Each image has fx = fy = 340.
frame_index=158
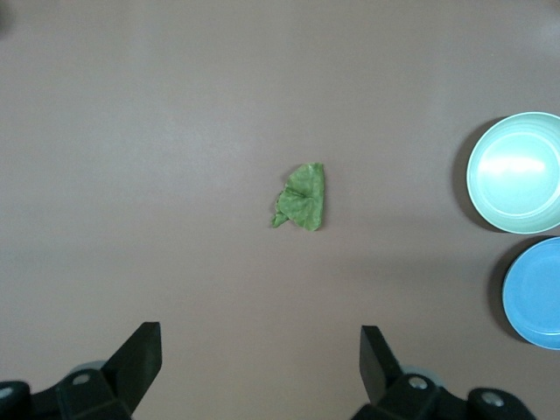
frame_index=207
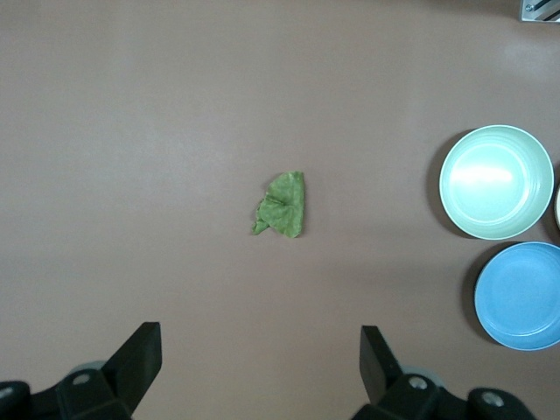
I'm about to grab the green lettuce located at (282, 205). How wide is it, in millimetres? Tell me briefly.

Around 77 mm across.

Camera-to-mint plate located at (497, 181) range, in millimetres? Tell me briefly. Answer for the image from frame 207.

Somewhere near 598 mm.

